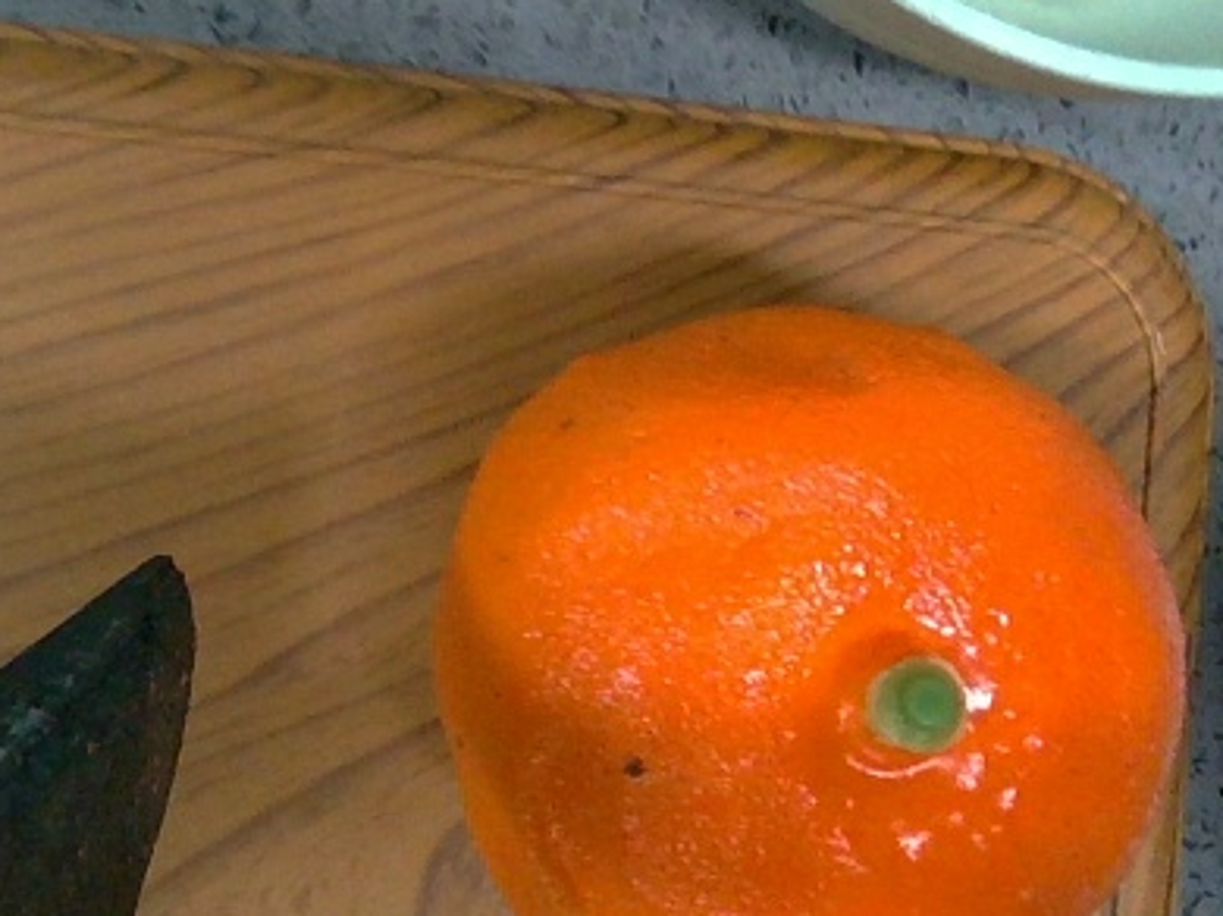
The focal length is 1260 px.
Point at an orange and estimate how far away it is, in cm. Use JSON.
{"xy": [810, 622], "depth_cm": 9.9}
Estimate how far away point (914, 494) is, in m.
0.10
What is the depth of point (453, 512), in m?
0.15
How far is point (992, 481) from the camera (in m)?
0.10
